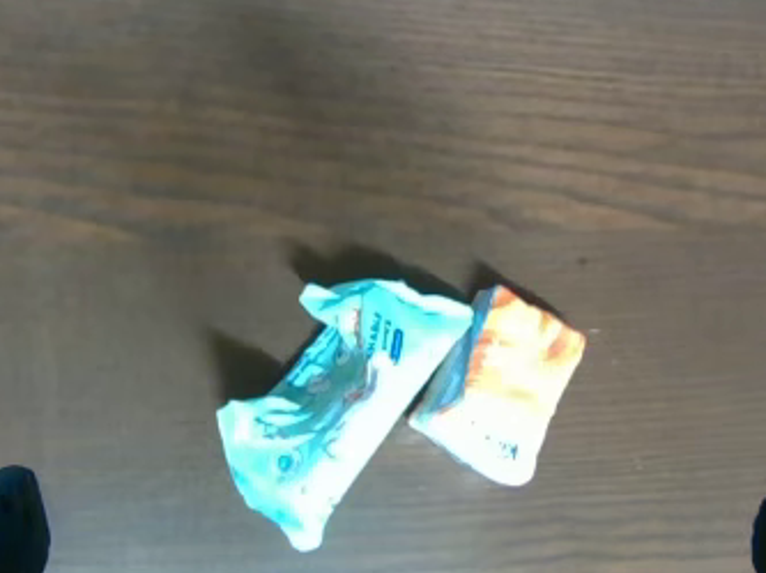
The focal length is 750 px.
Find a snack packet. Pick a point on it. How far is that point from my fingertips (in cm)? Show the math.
Where the fingertips would meet: at (391, 511), depth ≈ 9.5 cm
Snack packet: at (302, 433), depth ≈ 29.6 cm
Forward = object depth − fingertip depth = 29.6 − 9.5 = 20.1 cm
Right of the fingertips ≈ -3.7 cm
Down from the fingertips ≈ 4.0 cm
Distance = √(forward² + right² + down²) = √(20.1² + (-3.7)² + 4.0²) = 20.8 cm
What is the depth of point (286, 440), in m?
0.293
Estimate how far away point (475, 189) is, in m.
0.380
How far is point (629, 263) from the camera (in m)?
0.388
